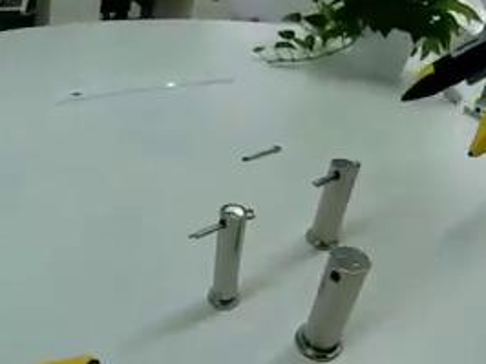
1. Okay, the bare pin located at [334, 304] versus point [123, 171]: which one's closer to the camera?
The bare pin located at [334, 304]
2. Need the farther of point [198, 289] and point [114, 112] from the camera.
Point [114, 112]
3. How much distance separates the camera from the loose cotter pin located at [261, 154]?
39.1cm
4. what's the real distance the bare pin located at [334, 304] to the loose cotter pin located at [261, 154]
23.6cm
